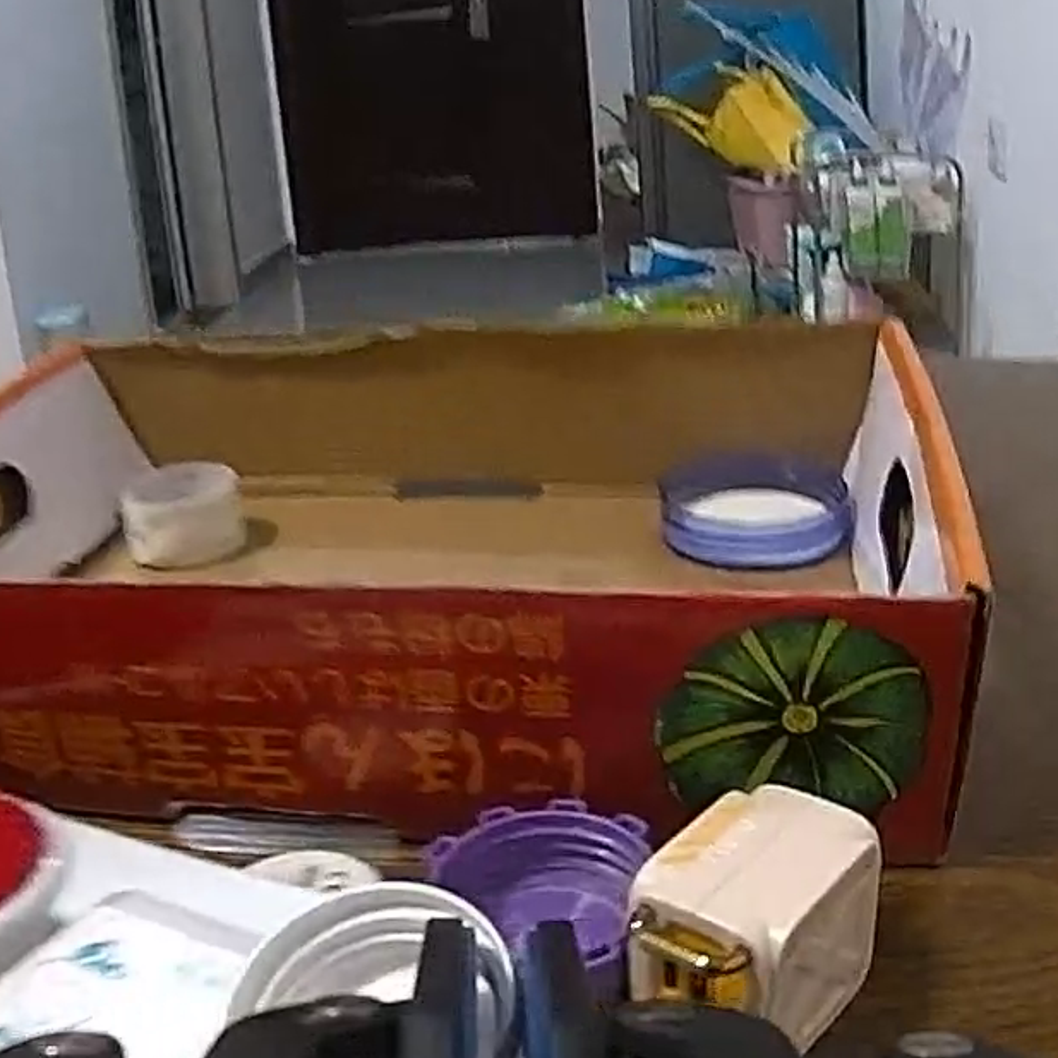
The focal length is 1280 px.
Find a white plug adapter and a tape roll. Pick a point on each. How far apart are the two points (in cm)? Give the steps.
White plug adapter: at (758, 930), depth ≈ 21.6 cm
Tape roll: at (182, 510), depth ≈ 45.7 cm
Offset across the image ≈ 18.8 cm
Depth offset = 45.7 − 21.6 = 24.1 cm
Straight-line distance = √(offset across the image² + depth offset²) = √(18.8² + 24.1²) = 30.6 cm
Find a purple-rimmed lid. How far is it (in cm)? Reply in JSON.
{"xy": [753, 510], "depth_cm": 45.5}
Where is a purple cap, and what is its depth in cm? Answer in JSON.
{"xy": [535, 870], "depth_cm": 26.7}
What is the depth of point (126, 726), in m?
0.308
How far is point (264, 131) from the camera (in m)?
4.538
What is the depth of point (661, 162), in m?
2.958
